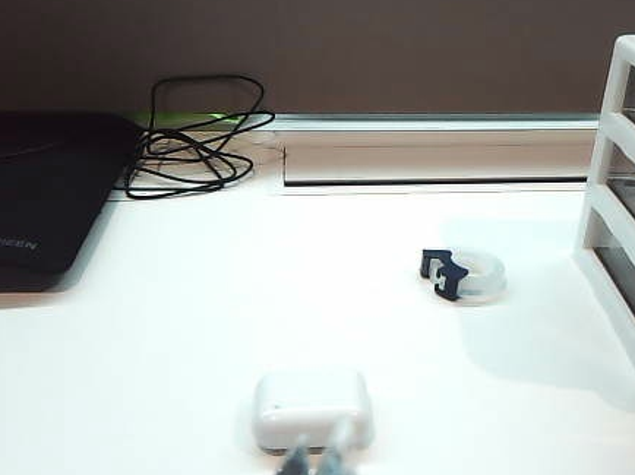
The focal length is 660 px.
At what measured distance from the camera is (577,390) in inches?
13.63

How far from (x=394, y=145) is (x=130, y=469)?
1.358 ft

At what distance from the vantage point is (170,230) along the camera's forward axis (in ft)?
1.62

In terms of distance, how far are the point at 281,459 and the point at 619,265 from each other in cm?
23.5

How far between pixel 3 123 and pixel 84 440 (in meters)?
0.38

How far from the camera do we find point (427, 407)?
0.34 metres

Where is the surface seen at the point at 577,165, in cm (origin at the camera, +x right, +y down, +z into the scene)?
(24.3, -6.7, 60.2)

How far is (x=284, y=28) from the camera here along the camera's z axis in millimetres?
614

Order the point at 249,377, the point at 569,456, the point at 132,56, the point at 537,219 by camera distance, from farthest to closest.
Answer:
the point at 132,56, the point at 537,219, the point at 249,377, the point at 569,456

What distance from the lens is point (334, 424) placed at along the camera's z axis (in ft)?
1.03

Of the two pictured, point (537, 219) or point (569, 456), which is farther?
point (537, 219)

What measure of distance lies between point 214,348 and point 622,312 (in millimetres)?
237

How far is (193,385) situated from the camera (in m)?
0.35

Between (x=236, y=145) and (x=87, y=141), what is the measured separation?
0.13 m

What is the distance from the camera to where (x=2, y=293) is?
1.394 feet

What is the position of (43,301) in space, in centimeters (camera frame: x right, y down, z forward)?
(-16.2, 3.8, 41.7)

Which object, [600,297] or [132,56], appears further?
[132,56]

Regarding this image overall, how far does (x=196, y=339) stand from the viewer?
386 mm

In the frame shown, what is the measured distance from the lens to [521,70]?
25.19 inches

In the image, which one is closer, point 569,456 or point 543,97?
point 569,456

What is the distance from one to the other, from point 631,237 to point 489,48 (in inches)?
12.76

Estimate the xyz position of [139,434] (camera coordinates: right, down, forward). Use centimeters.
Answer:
(-8.2, 9.2, 32.6)

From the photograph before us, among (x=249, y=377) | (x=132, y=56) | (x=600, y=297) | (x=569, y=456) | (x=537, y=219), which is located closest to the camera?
(x=569, y=456)
